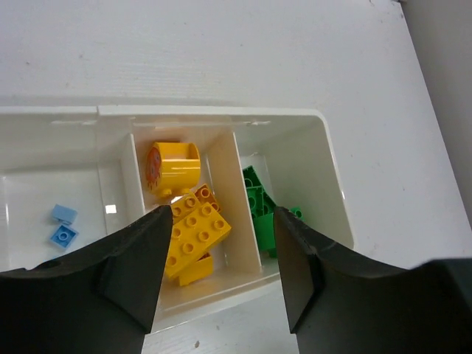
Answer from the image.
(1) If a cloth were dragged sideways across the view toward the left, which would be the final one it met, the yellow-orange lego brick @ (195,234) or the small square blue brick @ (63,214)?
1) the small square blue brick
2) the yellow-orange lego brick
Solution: 1
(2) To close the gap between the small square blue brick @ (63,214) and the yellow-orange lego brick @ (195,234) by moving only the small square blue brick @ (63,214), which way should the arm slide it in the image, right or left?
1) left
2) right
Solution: 2
